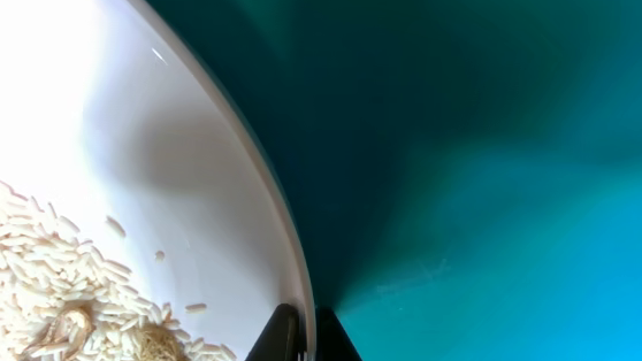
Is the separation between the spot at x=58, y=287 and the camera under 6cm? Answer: No
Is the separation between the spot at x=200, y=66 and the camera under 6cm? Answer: No
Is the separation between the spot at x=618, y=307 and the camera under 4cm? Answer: No
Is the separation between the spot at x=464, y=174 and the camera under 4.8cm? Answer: No
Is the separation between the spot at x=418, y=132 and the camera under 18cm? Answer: Yes
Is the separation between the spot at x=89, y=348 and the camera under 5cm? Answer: No
